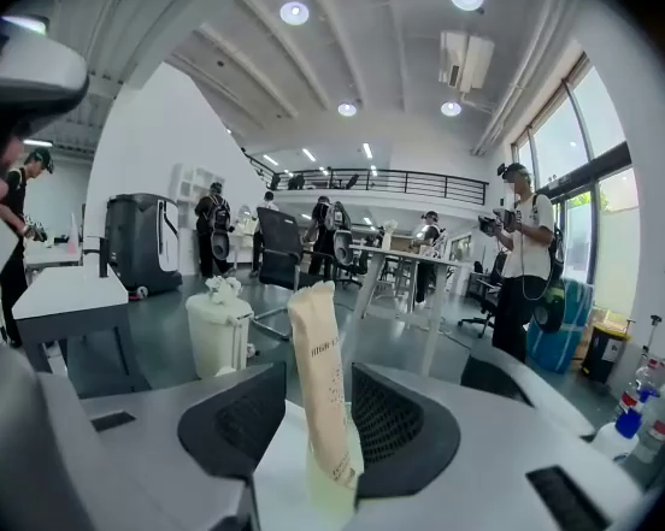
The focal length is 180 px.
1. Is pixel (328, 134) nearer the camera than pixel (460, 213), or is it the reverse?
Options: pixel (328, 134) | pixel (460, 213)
pixel (460, 213)
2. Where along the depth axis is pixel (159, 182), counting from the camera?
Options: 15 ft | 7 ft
7 ft
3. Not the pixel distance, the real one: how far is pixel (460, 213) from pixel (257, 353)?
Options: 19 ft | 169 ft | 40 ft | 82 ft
19 ft
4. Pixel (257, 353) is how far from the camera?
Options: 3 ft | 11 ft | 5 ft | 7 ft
3 ft
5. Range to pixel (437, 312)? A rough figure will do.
3 ft
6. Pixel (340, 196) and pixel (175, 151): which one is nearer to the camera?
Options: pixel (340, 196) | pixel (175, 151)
pixel (175, 151)
